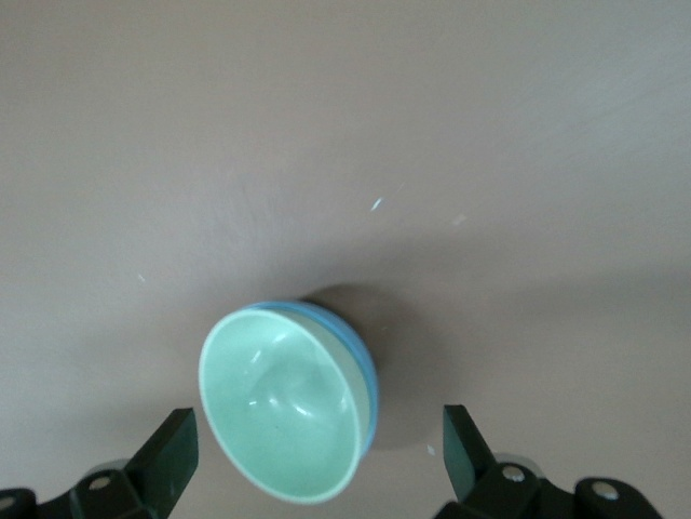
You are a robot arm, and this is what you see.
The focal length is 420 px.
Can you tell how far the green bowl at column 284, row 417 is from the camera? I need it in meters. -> about 0.316 m
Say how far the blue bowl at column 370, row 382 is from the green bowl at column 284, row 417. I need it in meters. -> about 0.078 m
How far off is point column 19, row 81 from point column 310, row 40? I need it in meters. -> about 0.294 m
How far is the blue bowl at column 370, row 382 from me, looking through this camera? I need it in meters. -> about 0.290 m
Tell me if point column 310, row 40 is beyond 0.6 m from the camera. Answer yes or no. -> no
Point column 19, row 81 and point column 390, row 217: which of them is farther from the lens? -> point column 19, row 81
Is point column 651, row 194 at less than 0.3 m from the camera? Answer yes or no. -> yes
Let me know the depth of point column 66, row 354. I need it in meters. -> about 0.428 m
